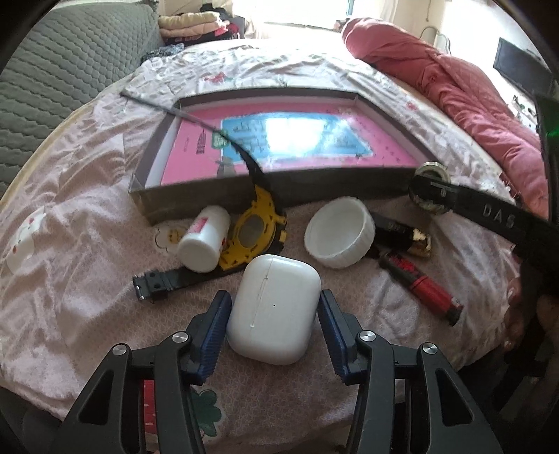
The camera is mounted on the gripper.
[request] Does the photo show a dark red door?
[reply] nope
[request] Give a pixel on the shallow grey box tray, and its distance along the optical axis in inches. If it isn't there, say "not visible".
[reply] x=210, y=190, 5.8 in
[request] Say the depth of the surface at x=353, y=192.
[reply] about 6.9 in
